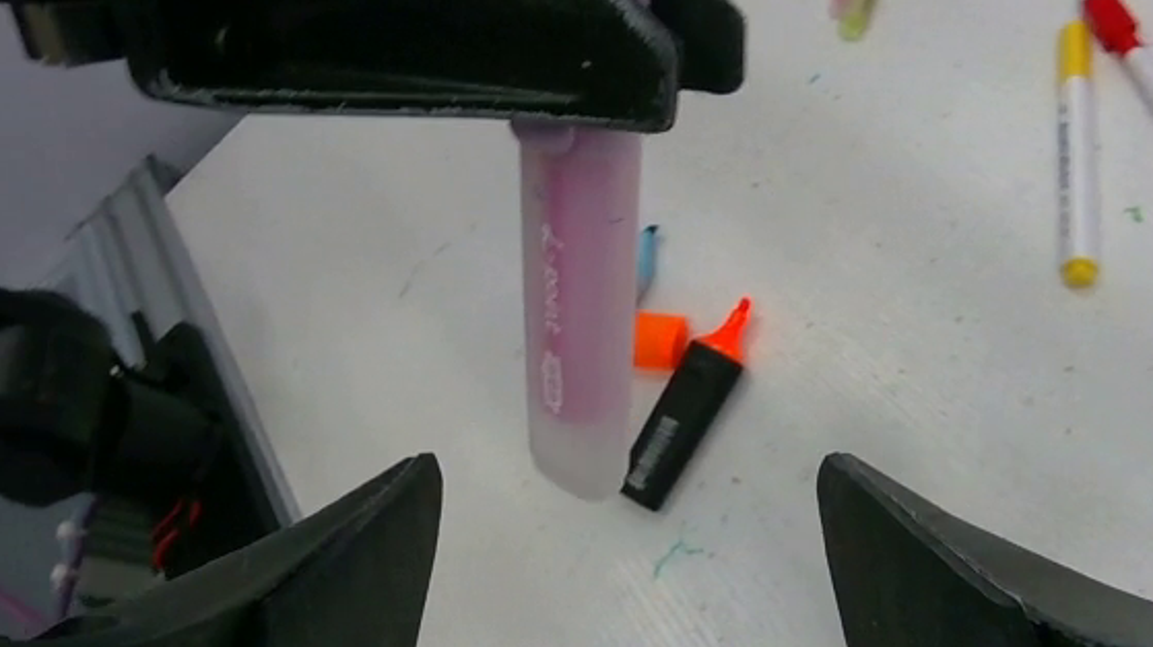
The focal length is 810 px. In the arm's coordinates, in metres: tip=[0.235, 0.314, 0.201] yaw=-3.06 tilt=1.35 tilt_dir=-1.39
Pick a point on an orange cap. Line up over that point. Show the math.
Orange cap: pixel (663, 334)
Going straight down, the gripper lands at: (842, 586)
Error right in the image ≈ -0.064 m
Error up in the image ≈ 0.112 m
Image right, in the arm's axes = (cos(yaw), sin(yaw)) = (cos(-3.06), sin(-3.06)) = (-0.997, -0.082)
Image up, in the arm's axes = (-sin(yaw), cos(yaw)) = (0.082, -0.997)
Move = error right × image right + error up × image up = -0.064 × (-0.997, -0.082) + 0.112 × (0.082, -0.997) = (0.073, -0.106) m
New position = tip + move = (0.235, 0.314) + (0.073, -0.106) = (0.308, 0.208) m
Distance to move = √(0.073² + (-0.106)²) = 0.129 m
Lined up to begin with (within 0.02 m)? 0.129 ≥ 0.02, so no
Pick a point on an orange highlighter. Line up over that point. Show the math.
Orange highlighter: pixel (704, 382)
Going straight down, the gripper lands at: (842, 586)
Error right in the image ≈ -0.046 m
Error up in the image ≈ 0.085 m
Image right, in the arm's axes = (cos(yaw), sin(yaw)) = (cos(-3.06), sin(-3.06)) = (-0.997, -0.082)
Image up, in the arm's axes = (-sin(yaw), cos(yaw)) = (0.082, -0.997)
Move = error right × image right + error up × image up = -0.046 × (-0.997, -0.082) + 0.085 × (0.082, -0.997) = (0.053, -0.081) m
New position = tip + move = (0.235, 0.314) + (0.053, -0.081) = (0.288, 0.233) m
Distance to move = √(0.053² + (-0.081)²) = 0.097 m
Lined up to begin with (within 0.02 m)? 0.097 ≥ 0.02, so no
